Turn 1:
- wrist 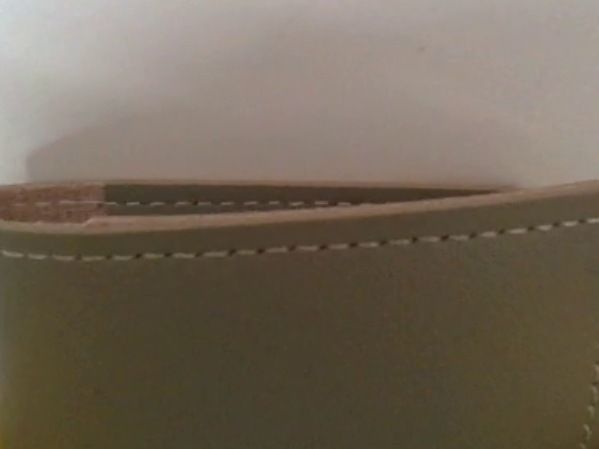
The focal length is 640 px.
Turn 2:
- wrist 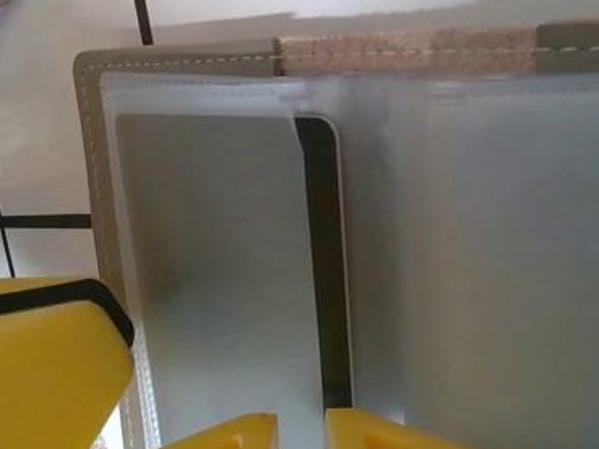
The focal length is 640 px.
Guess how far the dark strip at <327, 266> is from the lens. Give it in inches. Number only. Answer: 3.6
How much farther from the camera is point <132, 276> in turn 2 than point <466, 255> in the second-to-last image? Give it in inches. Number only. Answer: 2.7
